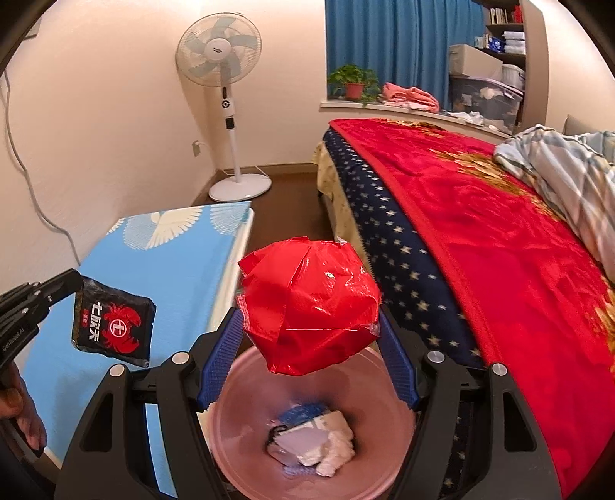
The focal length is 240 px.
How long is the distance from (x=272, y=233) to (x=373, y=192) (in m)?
0.733

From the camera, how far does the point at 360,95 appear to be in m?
1.453

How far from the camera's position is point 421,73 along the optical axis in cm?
157.1

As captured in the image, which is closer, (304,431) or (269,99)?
(304,431)

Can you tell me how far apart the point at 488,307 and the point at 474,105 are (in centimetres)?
225.2

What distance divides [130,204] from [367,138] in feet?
2.682

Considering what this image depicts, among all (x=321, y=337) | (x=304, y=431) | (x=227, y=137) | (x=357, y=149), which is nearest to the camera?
(x=321, y=337)

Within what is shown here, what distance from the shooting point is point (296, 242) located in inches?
5.13

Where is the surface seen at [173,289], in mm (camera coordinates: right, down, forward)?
(-238, 69, 370)

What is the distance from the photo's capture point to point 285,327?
11.1 centimetres

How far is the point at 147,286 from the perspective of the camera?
376 millimetres

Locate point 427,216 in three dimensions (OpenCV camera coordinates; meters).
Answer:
(0.162, -0.045, 0.291)

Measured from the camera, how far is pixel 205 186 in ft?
4.483

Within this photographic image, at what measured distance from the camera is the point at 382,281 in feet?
1.070

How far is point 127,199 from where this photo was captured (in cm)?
63.2

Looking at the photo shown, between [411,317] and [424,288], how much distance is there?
38 millimetres

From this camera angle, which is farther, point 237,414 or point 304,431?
point 304,431

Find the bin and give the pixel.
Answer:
[246, 455]

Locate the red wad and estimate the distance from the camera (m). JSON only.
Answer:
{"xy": [308, 304], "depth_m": 0.111}
